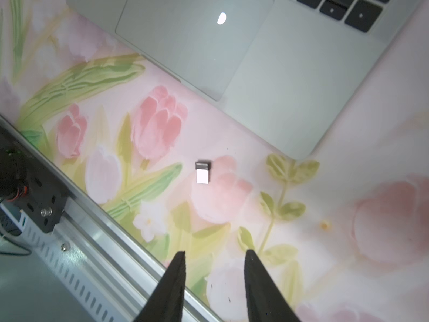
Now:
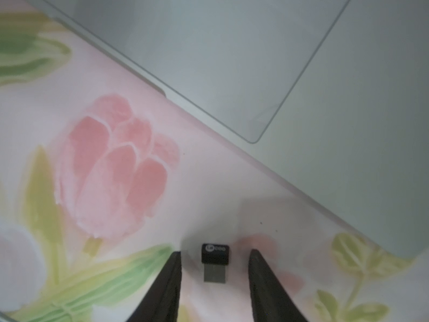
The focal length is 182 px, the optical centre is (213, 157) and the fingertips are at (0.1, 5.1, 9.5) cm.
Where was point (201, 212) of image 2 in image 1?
[196, 143]
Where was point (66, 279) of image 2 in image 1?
[130, 184]
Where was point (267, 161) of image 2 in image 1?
[225, 110]
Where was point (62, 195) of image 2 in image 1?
[134, 136]
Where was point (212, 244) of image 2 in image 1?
[202, 162]
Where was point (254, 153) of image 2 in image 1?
[220, 107]
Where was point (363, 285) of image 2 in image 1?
[288, 189]
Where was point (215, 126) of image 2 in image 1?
[201, 94]
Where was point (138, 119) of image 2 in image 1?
[170, 96]
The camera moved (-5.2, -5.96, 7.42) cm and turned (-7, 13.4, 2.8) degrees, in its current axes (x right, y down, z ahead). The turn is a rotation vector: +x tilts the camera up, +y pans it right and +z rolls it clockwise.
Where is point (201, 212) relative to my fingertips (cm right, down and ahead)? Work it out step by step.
In image 1: (196, 143)
Lens distortion: small
Without the rotation = (196, 143) rotated by (7, -13.4, -2.8) degrees = (149, 121)
Disparity in y = 121 - 212 = -91 px
Pixels from centre = 121 - 157 = -36 px
Depth = (focal length * move down - pixels from centre * move ahead) / disparity = (182 * (-5.96) - (-36) * 7.42) / (-91) = (-1084.72 - (-267.12)) / (-91) = -817.6 / (-91) = 9.0 cm
Right of the camera ≈ -0.6 cm
Down from the camera ≈ 2.5 cm
Offset = (right, down, depth) - fingertips = (-0.6, 2.5, 9.0) - (0.1, 5.1, 9.5) = (-0.7, -2.6, -0.5) cm
Would the fingertips close on that exact spot? no
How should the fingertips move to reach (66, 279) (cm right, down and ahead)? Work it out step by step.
In image 1: (130, 184)
Lens distortion: small
Without the rotation = (130, 184) rotated by (7, -13.4, -2.8) degrees = (74, 170)
Disparity in y = 170 - 279 = -109 px
Pixels from centre = 170 - 157 = 13 px
Depth = (focal length * move down - pixels from centre * move ahead) / disparity = (182 * (-5.96) - 13 * 7.42) / (-109) = (-1084.72 - 96.46) / (-109) = -1181.18 / (-109) = 10.8 cm
Right of the camera ≈ -8.8 cm
Down from the camera ≈ 6.8 cm
Offset = (right, down, depth) - fingertips = (-8.8, 6.8, 10.8) - (0.1, 5.1, 9.5) = (-8.9, 1.7, 1.3) cm
Would the fingertips close on that exact spot? no
